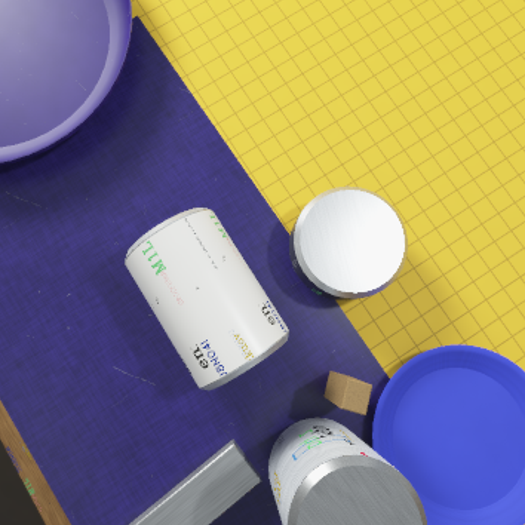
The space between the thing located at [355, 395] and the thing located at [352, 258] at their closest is 2 inches.
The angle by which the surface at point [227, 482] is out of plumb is 90 deg.
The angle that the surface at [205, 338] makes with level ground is 23 deg.
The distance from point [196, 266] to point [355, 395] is 5 inches.
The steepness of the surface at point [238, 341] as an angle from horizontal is 3 deg.
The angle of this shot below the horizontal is 81 deg.
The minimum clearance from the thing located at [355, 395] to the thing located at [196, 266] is 2 inches.
